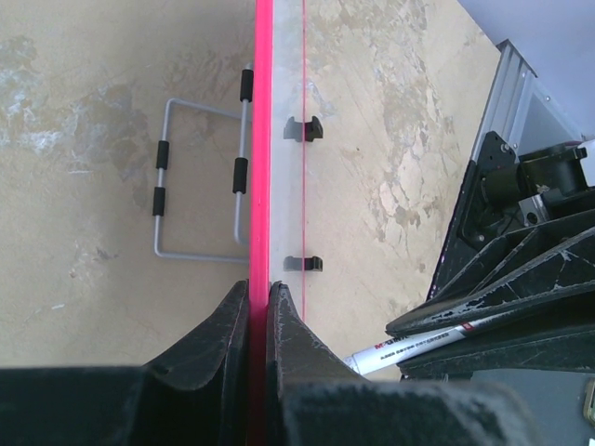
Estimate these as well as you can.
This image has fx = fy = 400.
closer to camera: point (x=298, y=410) or point (x=385, y=239)? point (x=298, y=410)
Point (x=525, y=124): how much farther than point (x=332, y=33) (inches)? 7.9
Which object lies further away from the lens, point (x=535, y=171) or point (x=228, y=327)? point (x=535, y=171)
How far is point (x=179, y=135) from where the picture was taken (inches)? 15.2
How far does point (x=525, y=124) sit from point (x=179, y=135) (inches)? 24.3
